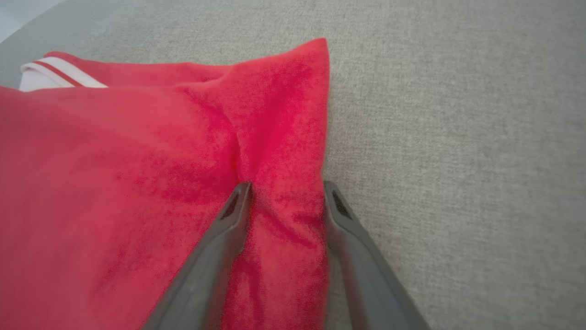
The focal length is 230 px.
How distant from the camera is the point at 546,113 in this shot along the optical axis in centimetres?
9.3

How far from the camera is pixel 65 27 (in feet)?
0.739

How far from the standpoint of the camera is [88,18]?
0.224 metres

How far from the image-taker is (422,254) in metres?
0.074

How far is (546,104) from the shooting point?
0.095 meters

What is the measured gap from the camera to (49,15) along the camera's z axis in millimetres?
268
